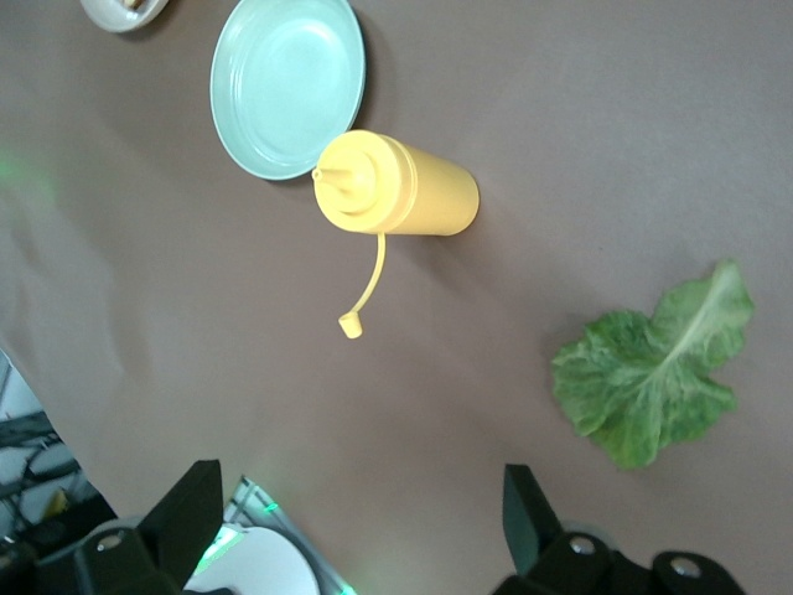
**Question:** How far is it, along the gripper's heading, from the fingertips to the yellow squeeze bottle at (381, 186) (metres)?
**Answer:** 0.136 m.

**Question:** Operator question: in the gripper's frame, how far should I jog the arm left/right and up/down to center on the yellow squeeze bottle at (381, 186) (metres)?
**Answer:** Right 0.001 m, then up 0.112 m.

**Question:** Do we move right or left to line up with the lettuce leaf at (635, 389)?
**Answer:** Right.

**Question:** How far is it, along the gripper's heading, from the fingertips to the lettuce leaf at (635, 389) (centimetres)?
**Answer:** 19.9 cm.

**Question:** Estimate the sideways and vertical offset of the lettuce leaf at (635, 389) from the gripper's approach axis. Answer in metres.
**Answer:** Right 0.194 m, then down 0.033 m.

